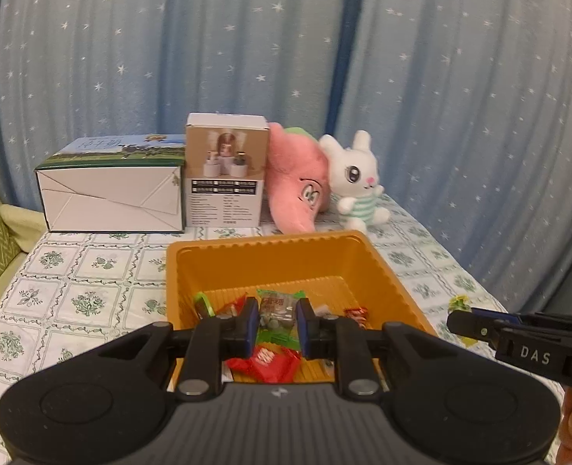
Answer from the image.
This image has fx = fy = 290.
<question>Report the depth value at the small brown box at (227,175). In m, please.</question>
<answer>0.464 m</answer>
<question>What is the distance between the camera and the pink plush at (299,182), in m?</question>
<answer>0.512 m</answer>
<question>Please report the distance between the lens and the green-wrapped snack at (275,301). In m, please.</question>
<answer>0.148 m</answer>
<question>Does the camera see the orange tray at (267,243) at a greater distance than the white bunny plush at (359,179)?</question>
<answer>No</answer>
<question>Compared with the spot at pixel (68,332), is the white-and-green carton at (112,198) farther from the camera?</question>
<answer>Yes</answer>
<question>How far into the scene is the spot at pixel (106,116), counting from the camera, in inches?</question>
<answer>26.2 in</answer>
